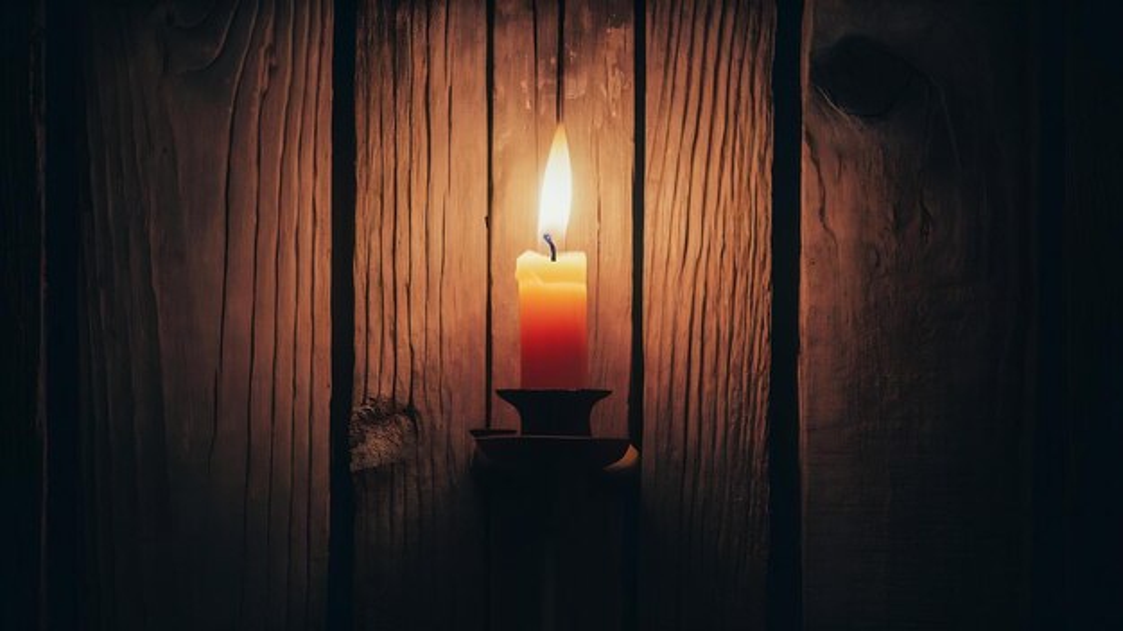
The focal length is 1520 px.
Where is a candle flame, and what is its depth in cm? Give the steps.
Position in the image: (557, 190)
Edge pixels: (555, 242), (560, 126)
Apparent span = √((560 - 555)² + (242 - 126)²) = 116 px
Actual span ≈ 4.2 cm
Depth = focal length · actual span / apparent span = 1520 · 4.2 / 116 = 55.0 cm
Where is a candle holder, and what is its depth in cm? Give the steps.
Position in the image: (553, 434)
Edge pixels: (472, 431), (634, 447)
Apparent span = √((634 - 472)² + (447 - 431)²) = 163 px
Actual span ≈ 5.7 cm
Depth = focal length · actual span / apparent span = 1520 · 5.7 / 163 = 53.2 cm
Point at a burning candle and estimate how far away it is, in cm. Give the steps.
Position in the image: (553, 289)
Edge pixels: (553, 388), (558, 126)
Apparent span = √((558 - 553)² + (388 - 126)²) = 262 px
Actual span ≈ 9.1 cm
Depth = focal length · actual span / apparent span = 1520 · 9.1 / 262 = 52.8 cm
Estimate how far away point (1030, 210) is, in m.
0.568
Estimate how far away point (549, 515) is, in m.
0.555
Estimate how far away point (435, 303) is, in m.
0.584
